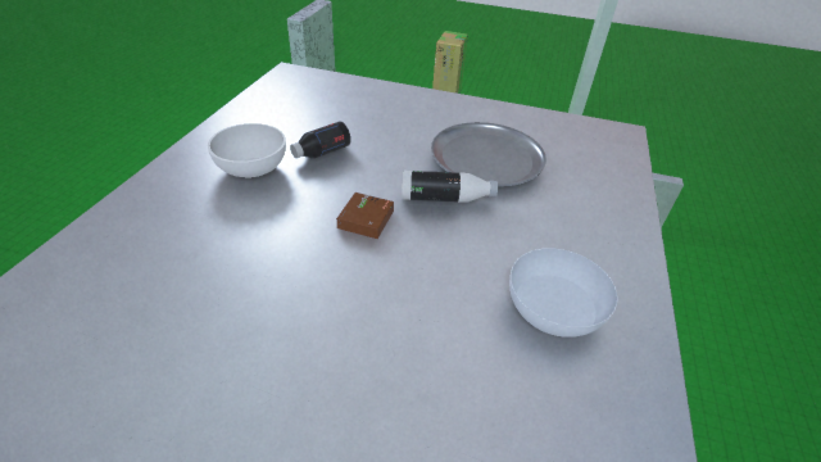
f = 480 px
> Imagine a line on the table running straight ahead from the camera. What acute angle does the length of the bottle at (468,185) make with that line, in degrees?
88
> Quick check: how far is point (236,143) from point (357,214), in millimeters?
326
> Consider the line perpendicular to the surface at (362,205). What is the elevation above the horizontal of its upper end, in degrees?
90
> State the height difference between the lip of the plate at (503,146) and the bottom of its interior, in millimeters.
16
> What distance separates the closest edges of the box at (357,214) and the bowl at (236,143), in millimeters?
160
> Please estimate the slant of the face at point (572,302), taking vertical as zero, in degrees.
90
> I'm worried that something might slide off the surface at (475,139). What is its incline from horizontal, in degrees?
1
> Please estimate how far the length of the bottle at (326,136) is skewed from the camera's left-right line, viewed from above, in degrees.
40
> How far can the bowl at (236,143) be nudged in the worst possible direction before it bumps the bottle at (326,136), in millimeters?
10
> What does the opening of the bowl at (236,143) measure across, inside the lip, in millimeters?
132
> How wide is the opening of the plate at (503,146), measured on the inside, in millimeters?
233
